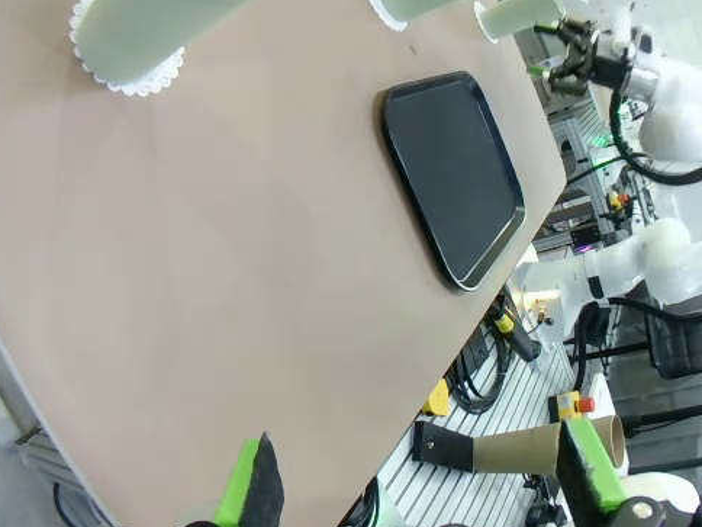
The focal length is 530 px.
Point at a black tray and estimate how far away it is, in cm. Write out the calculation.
Location: (441, 135)
Opposite edges: (419, 81), (493, 261)
Size in pixels = sqrt((493 - 419)^2 + (261 - 81)^2) = 195 px
Real size ≈ 26.2 cm
Distance = focal length * real size / size in pixels = 530 * 26.2 / 195 = 71.2 cm
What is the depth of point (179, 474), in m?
0.283
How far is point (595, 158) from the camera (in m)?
2.527
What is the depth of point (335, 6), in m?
0.549
